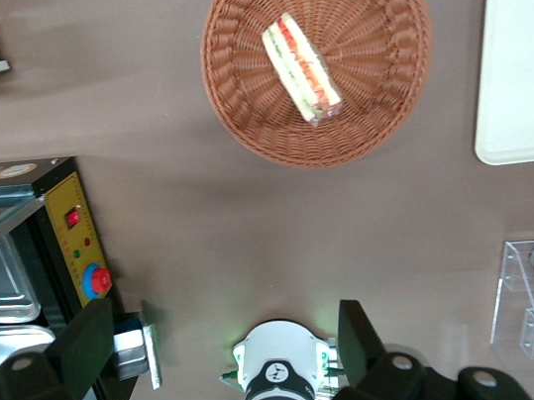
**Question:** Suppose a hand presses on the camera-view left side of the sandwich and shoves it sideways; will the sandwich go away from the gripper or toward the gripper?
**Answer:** away from the gripper

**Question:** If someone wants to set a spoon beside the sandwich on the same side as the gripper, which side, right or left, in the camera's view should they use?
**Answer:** left

